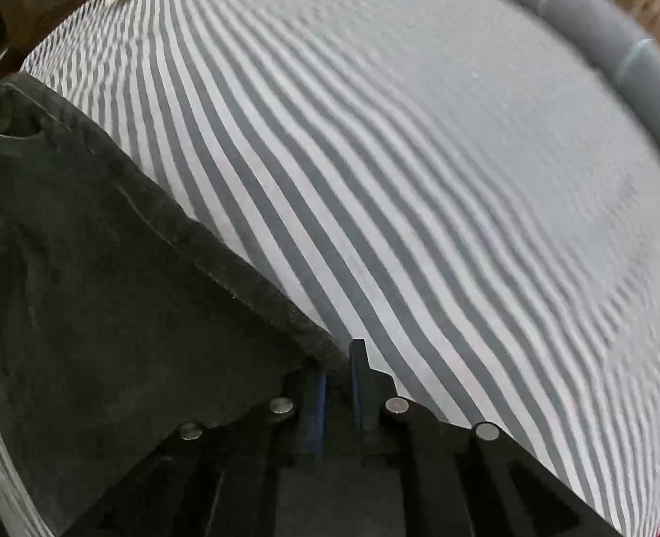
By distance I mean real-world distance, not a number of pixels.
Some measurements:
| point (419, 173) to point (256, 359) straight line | 6 in |
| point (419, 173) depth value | 7 in |
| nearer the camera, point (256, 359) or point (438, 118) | Point (256, 359) |
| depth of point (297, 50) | 8 in |
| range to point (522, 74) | 9 in |
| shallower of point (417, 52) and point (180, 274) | Point (180, 274) |
